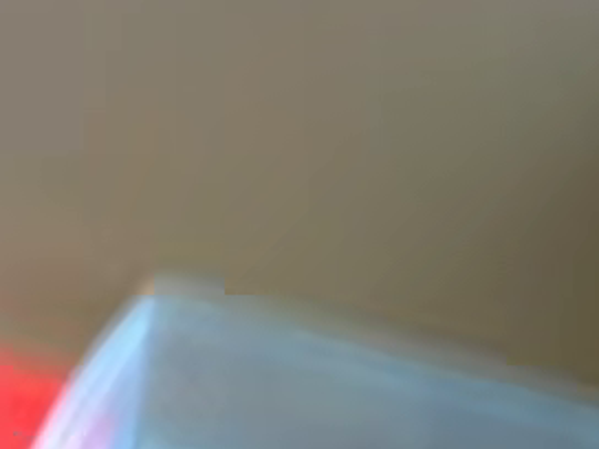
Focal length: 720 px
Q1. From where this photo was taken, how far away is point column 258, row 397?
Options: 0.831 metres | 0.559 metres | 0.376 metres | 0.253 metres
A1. 0.376 metres

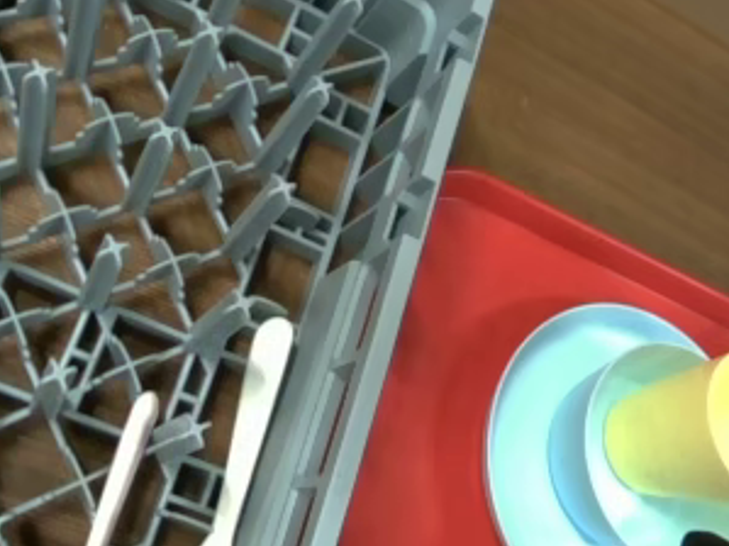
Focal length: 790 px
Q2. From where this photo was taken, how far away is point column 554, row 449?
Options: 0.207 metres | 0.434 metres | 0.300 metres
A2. 0.434 metres

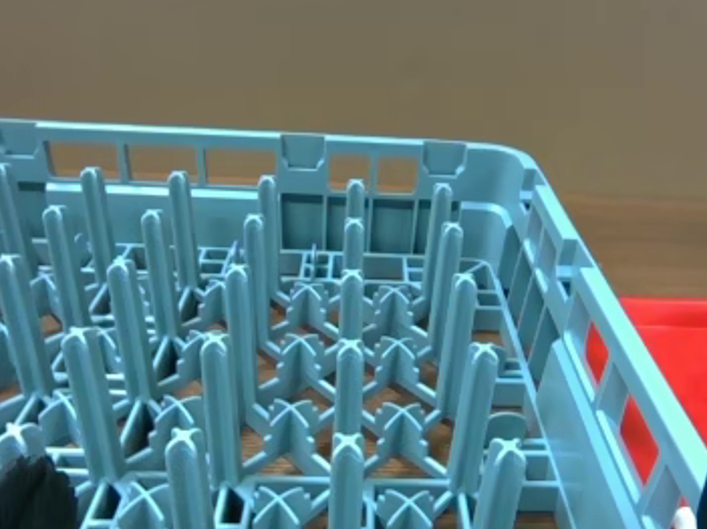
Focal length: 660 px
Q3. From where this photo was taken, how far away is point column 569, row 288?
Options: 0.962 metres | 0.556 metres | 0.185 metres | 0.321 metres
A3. 0.321 metres

